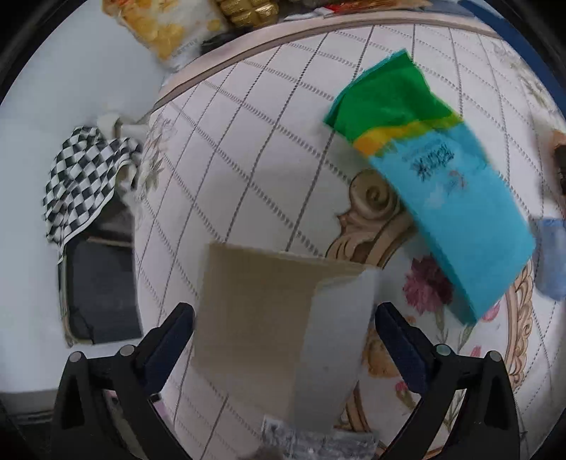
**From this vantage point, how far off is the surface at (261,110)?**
About 18.3 centimeters.

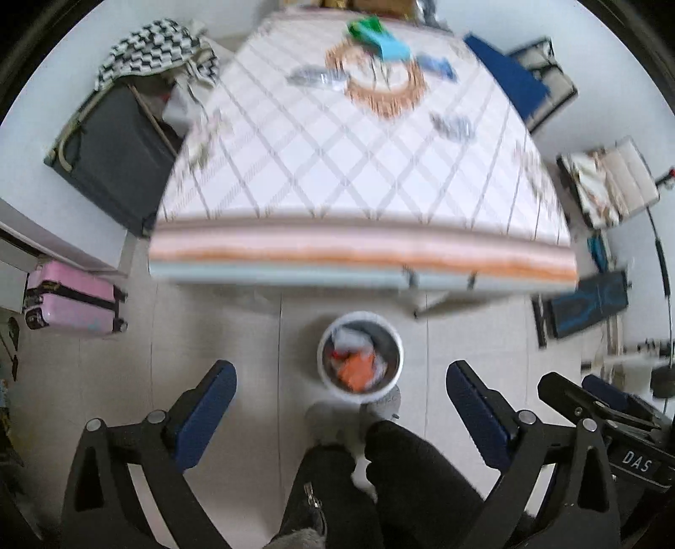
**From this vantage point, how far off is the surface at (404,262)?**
About 27.6 centimeters.

